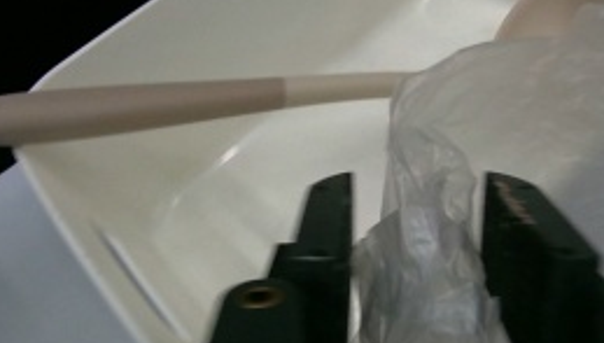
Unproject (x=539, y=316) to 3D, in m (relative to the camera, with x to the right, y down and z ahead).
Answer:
(0.036, 0.022, 0.072)

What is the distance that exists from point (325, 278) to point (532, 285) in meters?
0.032

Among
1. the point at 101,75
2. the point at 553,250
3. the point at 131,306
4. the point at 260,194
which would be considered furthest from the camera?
the point at 260,194

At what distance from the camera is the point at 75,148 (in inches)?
9.75

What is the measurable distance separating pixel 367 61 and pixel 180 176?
0.139 m

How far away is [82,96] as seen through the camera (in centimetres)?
21.5

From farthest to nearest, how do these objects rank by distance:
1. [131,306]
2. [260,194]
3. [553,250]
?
[260,194], [131,306], [553,250]

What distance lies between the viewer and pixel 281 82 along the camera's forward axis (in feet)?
0.758

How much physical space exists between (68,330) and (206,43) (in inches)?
6.46

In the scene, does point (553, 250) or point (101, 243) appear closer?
point (553, 250)

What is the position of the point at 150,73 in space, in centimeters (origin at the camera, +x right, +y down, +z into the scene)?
(-7.3, -4.8, 26.1)

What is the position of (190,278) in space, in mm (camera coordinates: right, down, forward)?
(-56, 55, 268)

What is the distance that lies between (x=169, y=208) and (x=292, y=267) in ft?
0.752

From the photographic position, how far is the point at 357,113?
30.9 cm

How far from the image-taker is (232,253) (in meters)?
0.271

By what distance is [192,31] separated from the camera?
0.267 metres

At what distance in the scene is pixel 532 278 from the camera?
0.075 metres

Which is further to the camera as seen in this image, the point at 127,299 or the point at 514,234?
the point at 127,299

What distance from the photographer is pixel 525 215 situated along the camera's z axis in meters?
0.082

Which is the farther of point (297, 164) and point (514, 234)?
point (297, 164)

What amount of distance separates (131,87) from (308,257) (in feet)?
0.552

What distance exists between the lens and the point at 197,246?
11.08 inches

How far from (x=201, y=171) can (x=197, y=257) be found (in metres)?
0.056
